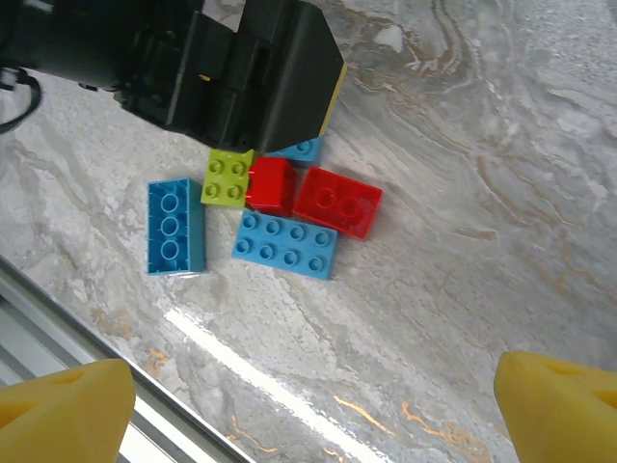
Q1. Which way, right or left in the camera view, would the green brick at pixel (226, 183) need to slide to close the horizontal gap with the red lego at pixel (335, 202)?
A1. right

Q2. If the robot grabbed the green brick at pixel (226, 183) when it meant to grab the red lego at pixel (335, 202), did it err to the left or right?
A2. left

